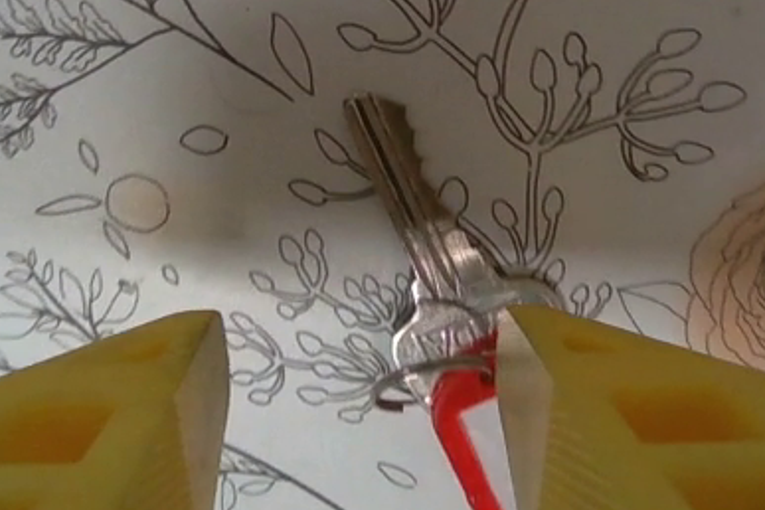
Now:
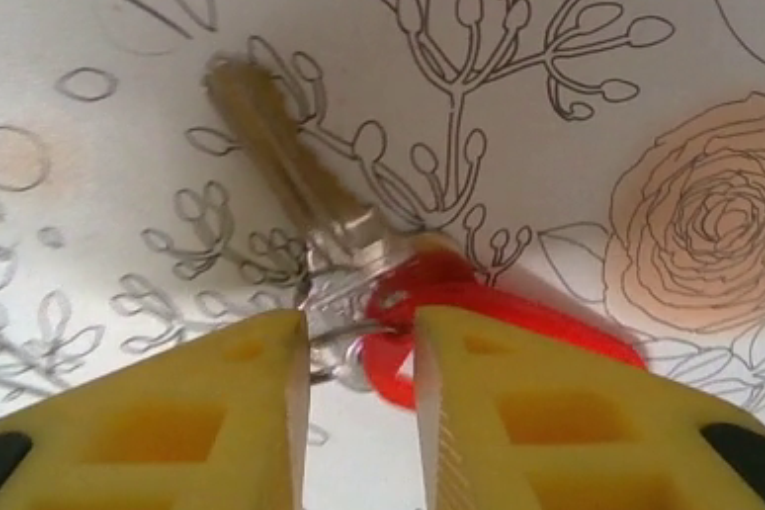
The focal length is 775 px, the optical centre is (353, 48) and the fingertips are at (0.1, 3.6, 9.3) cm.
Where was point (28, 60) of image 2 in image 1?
[155, 118]
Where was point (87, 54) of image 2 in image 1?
[205, 113]
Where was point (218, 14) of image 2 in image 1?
[316, 80]
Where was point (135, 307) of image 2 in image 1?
[241, 342]
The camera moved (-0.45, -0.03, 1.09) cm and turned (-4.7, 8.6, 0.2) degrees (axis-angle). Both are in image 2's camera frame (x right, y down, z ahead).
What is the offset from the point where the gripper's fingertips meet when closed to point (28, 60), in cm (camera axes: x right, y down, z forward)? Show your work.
Same point in image 1: (155, 118)
Lens distortion: small
Corrected for the turn = (155, 118) rotated by (4.7, -8.6, -0.2) degrees = (26, 57)
Disparity in y = 57 - 60 = -3 px, too small to triangulate
Depth ≈ 8.9 cm
Right of the camera = (x - centre x) * depth / focal length = (28 - 353) * 8.9 / 775 = -3.7 cm
Down from the camera = (y - centre y) * depth / focal length = (60 - 48) * 8.9 / 775 = 0.1 cm
From the fingertips = (right, down, depth) - fingertips = (-3.7, 0.1, 8.9) - (0.1, 3.6, 9.3) = (-3.8, -3.5, -0.4) cm
Would closing now pinch that exact spot? no
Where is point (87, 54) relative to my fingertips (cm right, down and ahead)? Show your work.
Same point in image 1: (205, 113)
Lens distortion: small
Corrected for the turn = (205, 113) rotated by (4.7, -8.6, -0.2) degrees = (81, 51)
Disparity in x = 81 - 87 = -6 px, too small to triangulate
Depth ≈ 8.9 cm
Right of the camera = (x - centre x) * depth / focal length = (87 - 353) * 8.9 / 775 = -3.1 cm
Down from the camera = (y - centre y) * depth / focal length = (54 - 48) * 8.9 / 775 = 0.1 cm
From the fingertips = (right, down, depth) - fingertips = (-3.1, 0.1, 8.9) - (0.1, 3.6, 9.3) = (-3.2, -3.5, -0.4) cm
Would closing now pinch that exact spot? no
